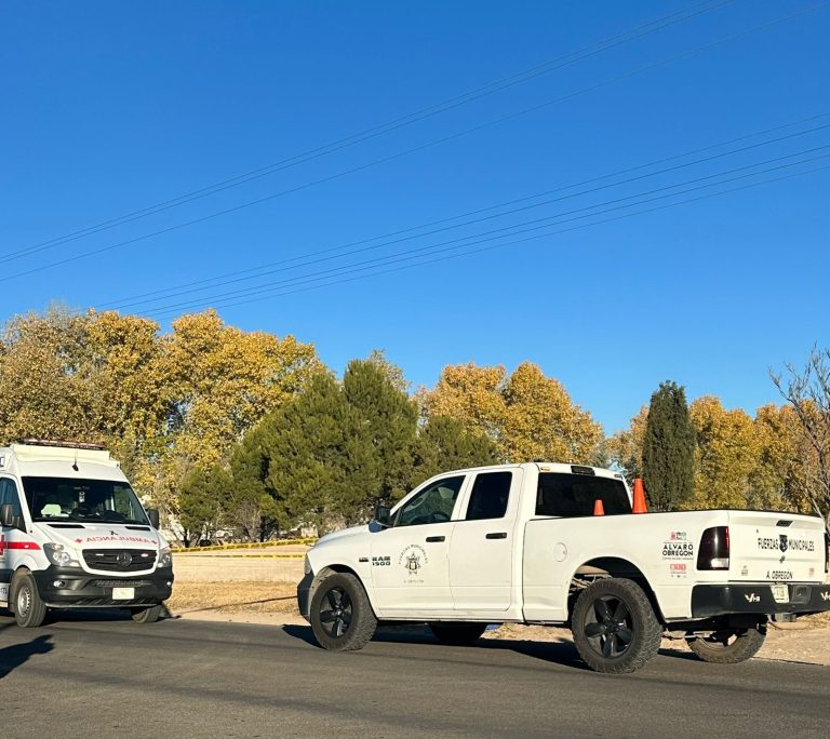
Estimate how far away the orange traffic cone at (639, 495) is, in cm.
1114.8
